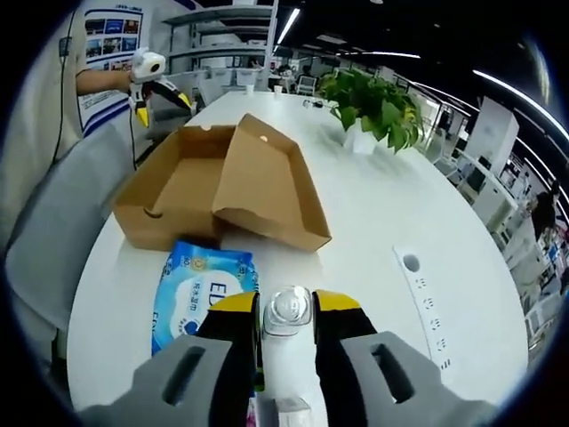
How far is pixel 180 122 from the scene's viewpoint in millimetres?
1533

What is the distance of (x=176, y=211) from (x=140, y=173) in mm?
145

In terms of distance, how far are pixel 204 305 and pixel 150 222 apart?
0.123 m

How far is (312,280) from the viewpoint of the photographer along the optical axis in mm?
247

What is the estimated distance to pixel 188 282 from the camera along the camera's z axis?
178mm

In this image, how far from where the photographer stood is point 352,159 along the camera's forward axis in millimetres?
552

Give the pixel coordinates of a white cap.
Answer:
[286, 313]

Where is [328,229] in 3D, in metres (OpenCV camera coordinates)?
(0.061, 0.027, 0.261)

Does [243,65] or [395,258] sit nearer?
[395,258]

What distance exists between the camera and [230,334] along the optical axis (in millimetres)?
64

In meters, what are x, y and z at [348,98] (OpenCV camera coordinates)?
(0.187, -0.335, 0.467)

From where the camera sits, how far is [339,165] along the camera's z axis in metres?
0.507

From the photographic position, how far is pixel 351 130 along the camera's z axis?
55.4 centimetres

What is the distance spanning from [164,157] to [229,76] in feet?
7.245

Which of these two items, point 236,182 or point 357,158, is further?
point 357,158

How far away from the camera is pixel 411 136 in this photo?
0.469 meters

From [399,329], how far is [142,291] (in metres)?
0.369

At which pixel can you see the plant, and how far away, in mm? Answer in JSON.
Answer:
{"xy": [373, 107], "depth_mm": 442}

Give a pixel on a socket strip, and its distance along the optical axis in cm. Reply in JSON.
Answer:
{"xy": [422, 294], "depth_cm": 23.4}

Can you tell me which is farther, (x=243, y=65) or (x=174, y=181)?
(x=243, y=65)

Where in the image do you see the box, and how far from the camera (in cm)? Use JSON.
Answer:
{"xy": [177, 192], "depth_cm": 33.5}
